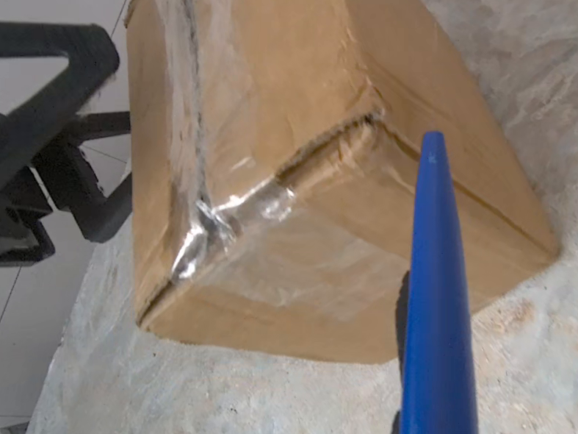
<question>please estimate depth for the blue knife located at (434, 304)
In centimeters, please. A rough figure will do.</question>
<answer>9</answer>
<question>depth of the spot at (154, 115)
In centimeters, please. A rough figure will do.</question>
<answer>24</answer>
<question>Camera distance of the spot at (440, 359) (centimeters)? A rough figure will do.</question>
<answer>8</answer>
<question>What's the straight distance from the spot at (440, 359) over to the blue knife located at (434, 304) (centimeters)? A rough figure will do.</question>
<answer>1</answer>
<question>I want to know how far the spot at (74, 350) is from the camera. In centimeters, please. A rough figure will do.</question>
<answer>65</answer>
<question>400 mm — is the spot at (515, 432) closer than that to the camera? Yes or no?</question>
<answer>yes</answer>
